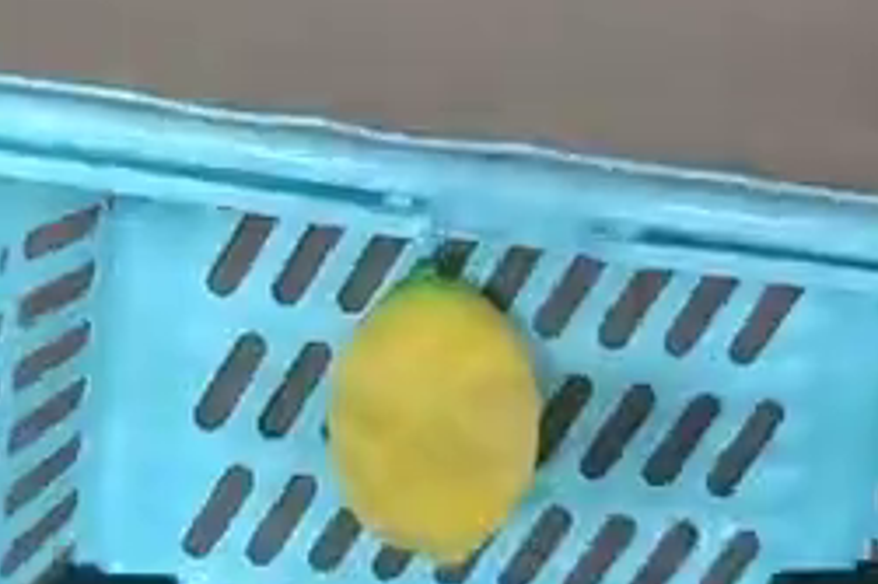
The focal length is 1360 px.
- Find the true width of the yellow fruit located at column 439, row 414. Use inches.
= 2.4
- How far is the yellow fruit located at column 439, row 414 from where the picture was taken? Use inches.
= 15.7
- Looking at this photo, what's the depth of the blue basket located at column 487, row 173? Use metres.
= 0.265
